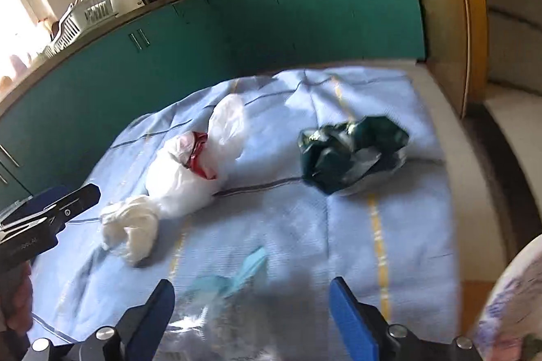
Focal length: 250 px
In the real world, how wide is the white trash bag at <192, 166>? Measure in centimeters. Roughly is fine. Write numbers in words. six centimetres
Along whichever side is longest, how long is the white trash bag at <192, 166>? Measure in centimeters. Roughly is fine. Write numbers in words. ten centimetres
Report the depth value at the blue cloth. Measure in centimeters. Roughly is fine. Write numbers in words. fifteen centimetres
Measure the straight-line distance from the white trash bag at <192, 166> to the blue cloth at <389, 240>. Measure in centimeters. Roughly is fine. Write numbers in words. sixteen centimetres
